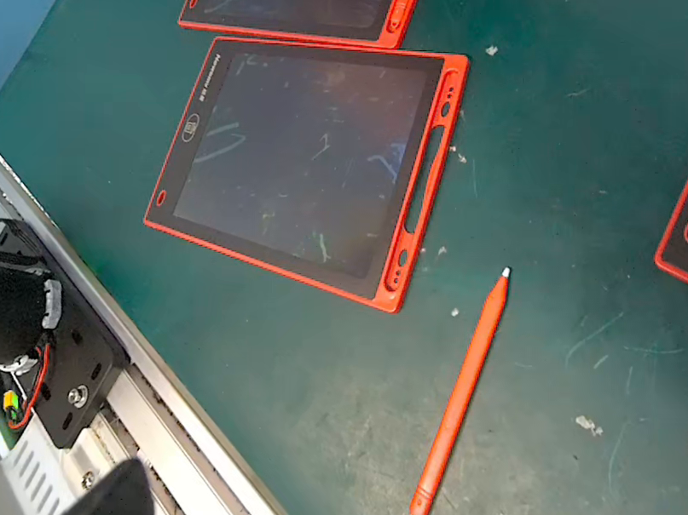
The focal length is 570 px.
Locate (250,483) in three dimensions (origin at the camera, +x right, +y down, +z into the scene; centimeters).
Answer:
(-4.9, 11.4, 35.0)

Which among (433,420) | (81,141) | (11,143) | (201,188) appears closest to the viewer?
(433,420)

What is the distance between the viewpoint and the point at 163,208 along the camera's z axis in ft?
1.454

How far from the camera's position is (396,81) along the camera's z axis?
13.70 inches

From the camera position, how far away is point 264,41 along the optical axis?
1.388ft

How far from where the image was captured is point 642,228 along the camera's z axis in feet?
0.838

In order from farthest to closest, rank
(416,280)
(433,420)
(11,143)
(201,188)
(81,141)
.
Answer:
1. (11,143)
2. (81,141)
3. (201,188)
4. (416,280)
5. (433,420)

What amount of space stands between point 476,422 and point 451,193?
0.112 meters

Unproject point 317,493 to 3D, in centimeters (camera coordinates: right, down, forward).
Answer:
(-1.1, 11.3, 32.5)

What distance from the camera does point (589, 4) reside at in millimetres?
289

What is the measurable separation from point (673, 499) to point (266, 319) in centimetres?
23.3

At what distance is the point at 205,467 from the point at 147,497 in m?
0.278

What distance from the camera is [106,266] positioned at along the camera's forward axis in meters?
0.464

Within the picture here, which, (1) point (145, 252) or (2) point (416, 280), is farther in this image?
(1) point (145, 252)

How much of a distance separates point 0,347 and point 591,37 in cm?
42.7

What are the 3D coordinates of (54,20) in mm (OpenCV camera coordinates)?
(-296, -233, 609)

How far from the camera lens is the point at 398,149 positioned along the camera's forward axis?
33.6 centimetres

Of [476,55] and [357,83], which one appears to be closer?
[476,55]

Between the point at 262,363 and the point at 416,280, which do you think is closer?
the point at 416,280

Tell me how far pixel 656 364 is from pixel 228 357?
0.246 meters

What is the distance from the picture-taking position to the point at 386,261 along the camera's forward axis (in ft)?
1.067

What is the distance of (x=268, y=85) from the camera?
0.411m
